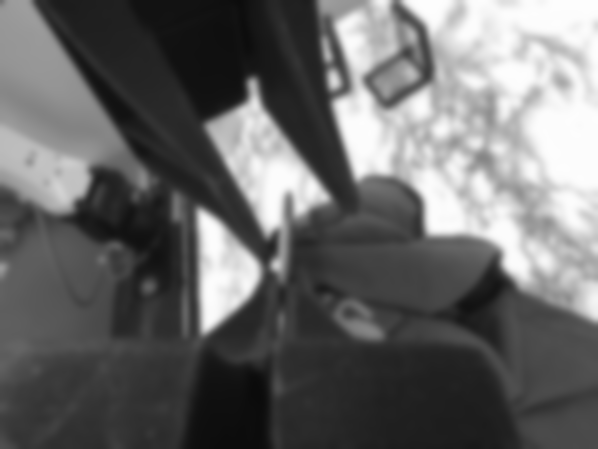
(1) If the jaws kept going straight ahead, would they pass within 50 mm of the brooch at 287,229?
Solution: yes
